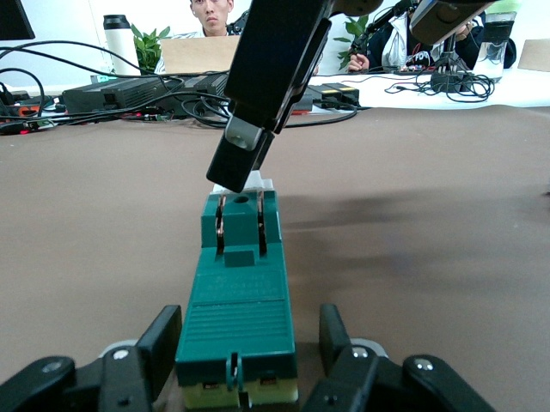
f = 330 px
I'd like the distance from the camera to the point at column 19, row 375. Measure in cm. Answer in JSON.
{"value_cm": 10.0}

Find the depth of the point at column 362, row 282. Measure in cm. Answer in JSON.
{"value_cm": 19.3}

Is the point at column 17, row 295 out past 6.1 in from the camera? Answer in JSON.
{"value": true}

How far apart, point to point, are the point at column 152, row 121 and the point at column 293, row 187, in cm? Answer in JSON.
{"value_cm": 38.9}

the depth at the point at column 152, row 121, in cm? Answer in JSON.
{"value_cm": 59.4}

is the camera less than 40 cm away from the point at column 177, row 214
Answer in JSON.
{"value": true}

